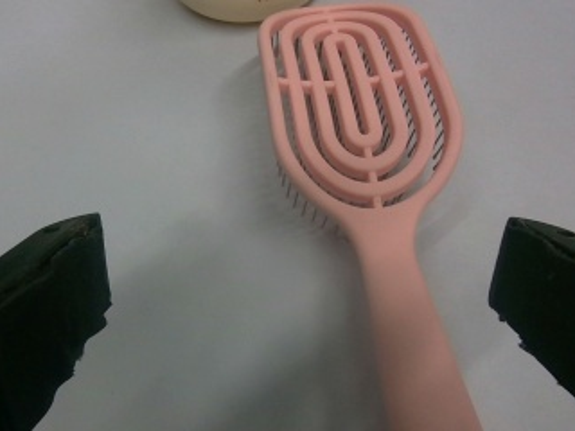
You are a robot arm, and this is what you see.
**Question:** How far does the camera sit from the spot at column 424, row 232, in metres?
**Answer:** 0.17 m

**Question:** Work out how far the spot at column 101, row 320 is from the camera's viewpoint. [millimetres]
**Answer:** 80 mm

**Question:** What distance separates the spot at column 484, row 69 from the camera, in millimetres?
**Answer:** 206 mm

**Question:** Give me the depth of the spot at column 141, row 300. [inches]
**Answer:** 6 in

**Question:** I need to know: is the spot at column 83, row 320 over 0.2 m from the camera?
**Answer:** No

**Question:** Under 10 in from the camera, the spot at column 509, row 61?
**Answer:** Yes

